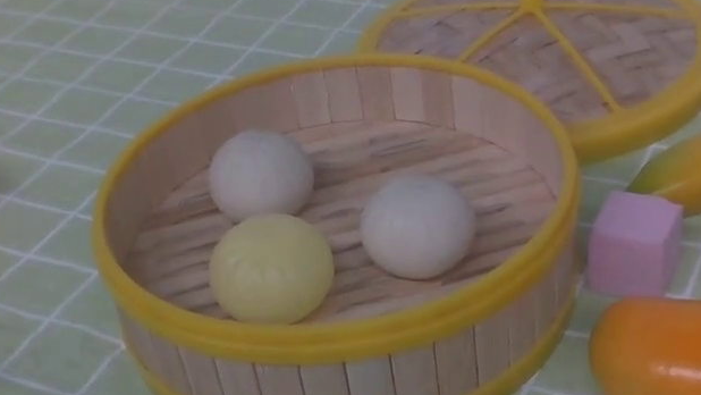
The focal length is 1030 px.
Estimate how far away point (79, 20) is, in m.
0.768
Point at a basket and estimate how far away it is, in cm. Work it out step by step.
Pixel: (413, 352)
Edge pixels: (104, 277), (573, 230)
Apparent size = sqrt((573 - 104)^2 + (277 - 230)^2) = 471 px
True size ≈ 19.8 cm
Depth = focal length * true size / apparent size = 1030 * 19.8 / 471 = 43.3 cm
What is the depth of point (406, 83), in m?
0.547
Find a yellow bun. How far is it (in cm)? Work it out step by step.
Pixel: (272, 261)
Edge pixels: (210, 269), (334, 269)
Apparent size = 334 - 210 = 124 px
True size ≈ 5.3 cm
Depth = focal length * true size / apparent size = 1030 * 5.3 / 124 = 44.0 cm
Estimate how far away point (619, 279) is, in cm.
47.3
